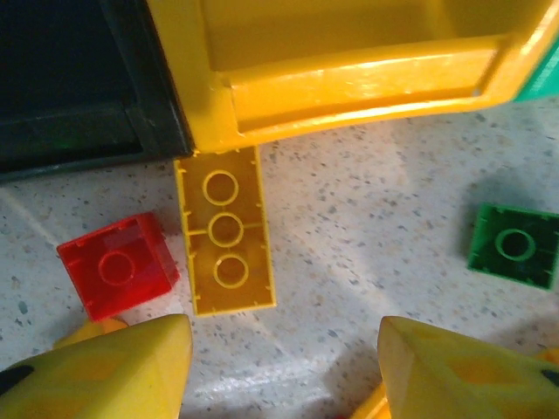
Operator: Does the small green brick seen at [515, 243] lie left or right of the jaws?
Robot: right
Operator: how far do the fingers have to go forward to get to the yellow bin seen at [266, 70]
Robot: roughly 0.043 meters
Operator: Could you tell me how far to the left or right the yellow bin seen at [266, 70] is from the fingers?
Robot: 0.006 meters left
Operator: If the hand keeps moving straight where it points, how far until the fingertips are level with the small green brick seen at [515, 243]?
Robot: roughly 0.058 meters
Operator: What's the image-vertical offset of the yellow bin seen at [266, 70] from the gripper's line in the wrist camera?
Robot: 0.064 meters up
